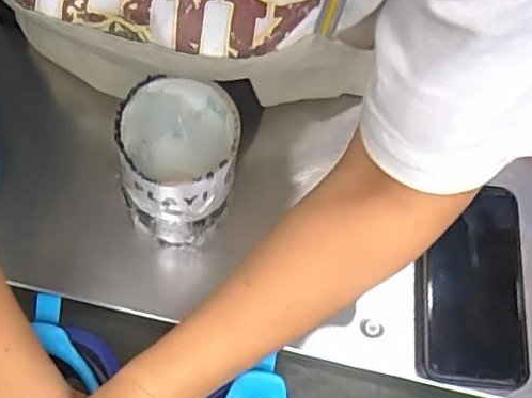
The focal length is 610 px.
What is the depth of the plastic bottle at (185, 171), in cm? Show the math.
Opposite edges: (177, 77), (177, 246)
Real size parallel to the image plane ≈ 12.5 cm
Apparent size = 246 − 77 = 169 px
Depth = focal length × real size / apparent size = 610 × 12.5 / 169 = 45.1 cm
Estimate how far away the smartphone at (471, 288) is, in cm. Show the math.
Opposite edges: (486, 186), (490, 389)
Real size parallel to the image plane ≈ 15.8 cm
Apparent size = √((490 − 486)² + (389 − 186)²) = 203 px
Depth = focal length × real size / apparent size = 610 × 15.8 / 203 = 47.5 cm
